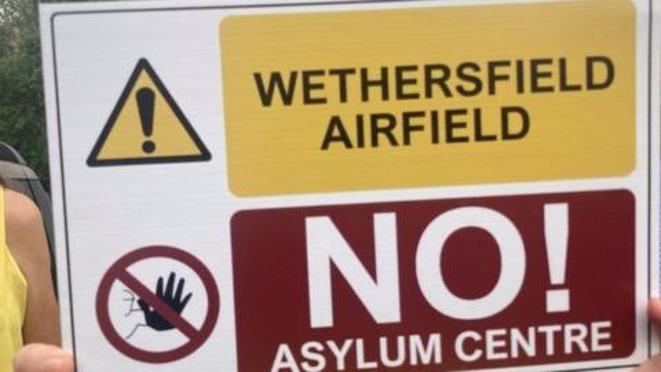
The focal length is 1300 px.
Where along the depth axis is the yellow warning triangle, counting from the camera? Report lengths in mm. Just the number. 868
Does the red circle with diagonal slash fall at a range of less than 600 mm from the camera? Return a boolean. False
Depth to the black exclamation mark, please. Report lengths in mm. Just the number. 868
Quick one: depth of pixel 605,172? Report lengths in mm. Just the number. 899
